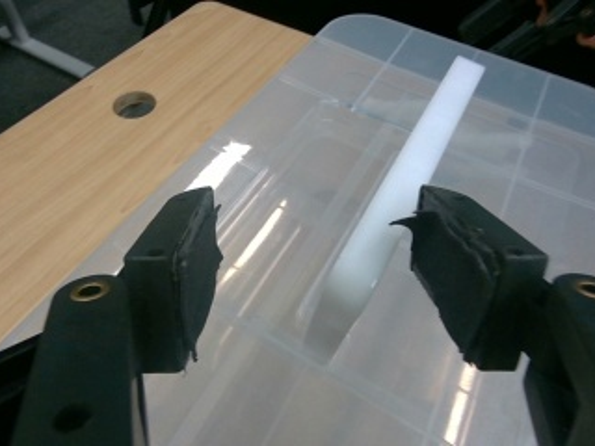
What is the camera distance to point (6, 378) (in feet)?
0.21

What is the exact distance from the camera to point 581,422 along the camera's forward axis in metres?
0.06

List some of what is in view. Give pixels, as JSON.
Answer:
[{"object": "white handle bar", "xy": [423, 166]}]

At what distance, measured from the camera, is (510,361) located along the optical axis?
0.272 ft

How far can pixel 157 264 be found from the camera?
0.07m

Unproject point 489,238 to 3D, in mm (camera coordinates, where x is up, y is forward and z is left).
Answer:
(-3, 82, -39)

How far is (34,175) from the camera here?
1.295ft

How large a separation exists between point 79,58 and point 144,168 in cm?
147.5

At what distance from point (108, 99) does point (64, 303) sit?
467 millimetres

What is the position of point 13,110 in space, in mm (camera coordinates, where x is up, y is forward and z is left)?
(394, 1375, 994)

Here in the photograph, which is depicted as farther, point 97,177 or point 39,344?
point 97,177

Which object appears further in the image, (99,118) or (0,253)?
(99,118)

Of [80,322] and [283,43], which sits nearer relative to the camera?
[80,322]

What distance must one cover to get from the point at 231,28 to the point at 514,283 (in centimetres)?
58.9

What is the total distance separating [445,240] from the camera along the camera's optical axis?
0.10m

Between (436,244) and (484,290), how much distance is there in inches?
0.86

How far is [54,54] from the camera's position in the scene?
1508 millimetres

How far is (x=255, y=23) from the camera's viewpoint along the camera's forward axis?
584 mm
